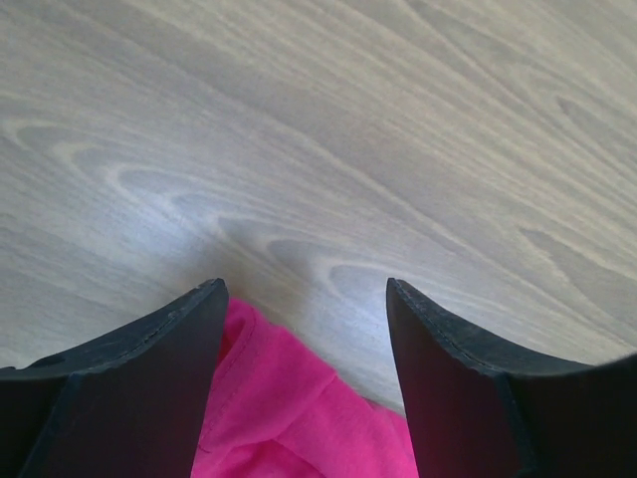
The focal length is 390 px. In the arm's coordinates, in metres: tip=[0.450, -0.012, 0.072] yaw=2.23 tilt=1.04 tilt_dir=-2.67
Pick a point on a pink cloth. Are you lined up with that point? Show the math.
Pink cloth: pixel (284, 417)
Where the gripper would land if lowered vertically: (280, 288)
Gap right in the picture ≈ -0.003 m
Gap up in the picture ≈ -0.057 m
Picture right, in the arm's axes = (cos(yaw), sin(yaw)) = (cos(2.23), sin(2.23)) = (-0.612, 0.790)
Picture up, in the arm's axes = (-sin(yaw), cos(yaw)) = (-0.790, -0.612)
Move = gap right · picture right + gap up · picture up = -0.003 · (-0.612, 0.790) + (-0.057) · (-0.790, -0.612) = (0.047, 0.033) m
Goal = tip + move = (0.450, -0.012) + (0.047, 0.033) = (0.497, 0.021) m
Distance to move = √(0.047² + 0.033²) = 0.057 m
Lined up (within 0.02 m)? 0.057 ≥ 0.02, so no
